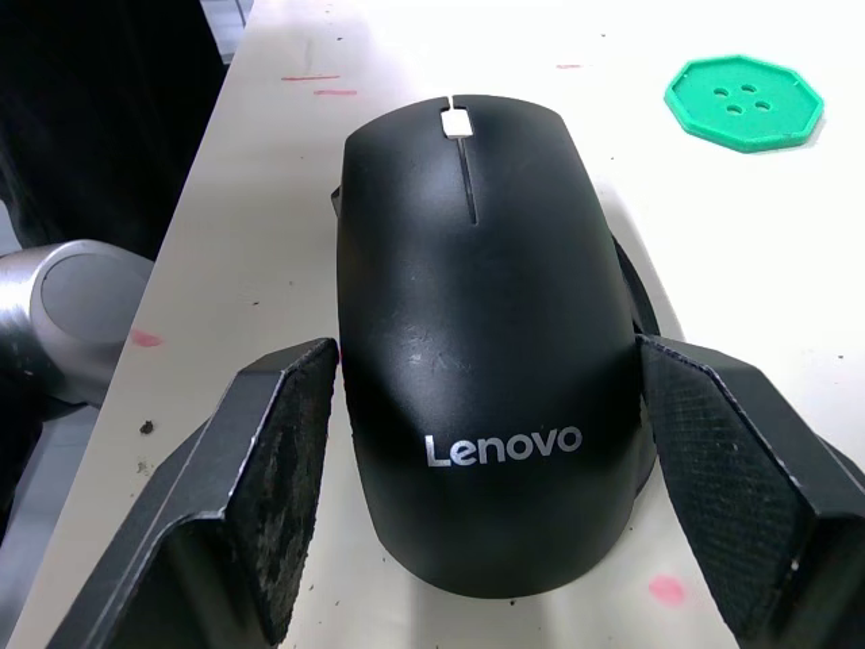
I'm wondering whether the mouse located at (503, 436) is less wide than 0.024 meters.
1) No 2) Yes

1) No

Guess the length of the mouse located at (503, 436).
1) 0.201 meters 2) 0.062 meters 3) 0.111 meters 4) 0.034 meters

3) 0.111 meters

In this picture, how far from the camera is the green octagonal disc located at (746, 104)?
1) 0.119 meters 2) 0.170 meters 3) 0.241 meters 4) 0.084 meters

2) 0.170 meters

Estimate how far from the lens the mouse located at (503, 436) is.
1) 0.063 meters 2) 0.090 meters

2) 0.090 meters

